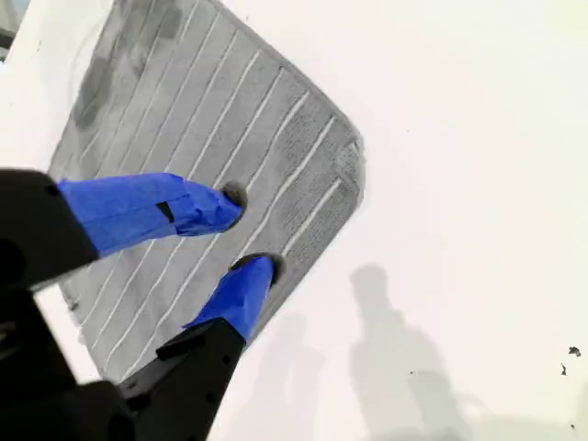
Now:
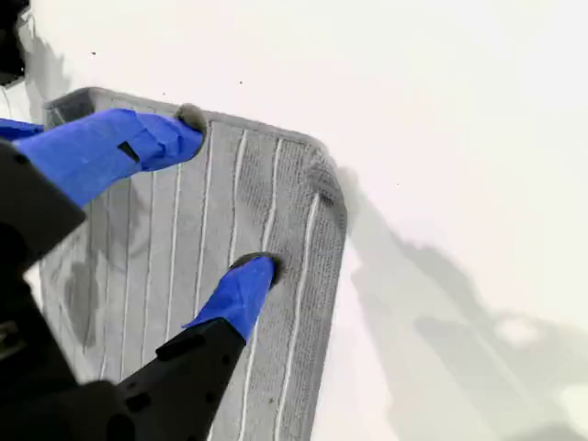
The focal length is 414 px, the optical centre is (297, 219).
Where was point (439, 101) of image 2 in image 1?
[467, 79]
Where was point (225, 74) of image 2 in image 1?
out of view
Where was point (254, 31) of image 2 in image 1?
out of view
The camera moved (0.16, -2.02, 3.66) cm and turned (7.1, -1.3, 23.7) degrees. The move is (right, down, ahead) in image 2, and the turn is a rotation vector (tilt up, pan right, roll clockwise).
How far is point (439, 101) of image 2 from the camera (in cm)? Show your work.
In image 1: (467, 79)
Lens distortion: small
Corrected for the turn = (467, 79) rotated by (-7.1, 1.3, -23.7) degrees = (412, 76)
Disparity in x = 412 - 439 = -27 px
Pixels from centre = 412 - 297 = 115 px
Depth = (focal length * move right - pixels from centre * move ahead) / disparity = (414 * 0.16 - 115 * 3.66) / (-27) = (66.24 - 420.9) / (-27) = -354.66 / (-27) = 13.1 cm
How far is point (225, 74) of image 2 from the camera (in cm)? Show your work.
In image 1: out of view, so can't triangulate
Depth by eye ~ 19.2 cm
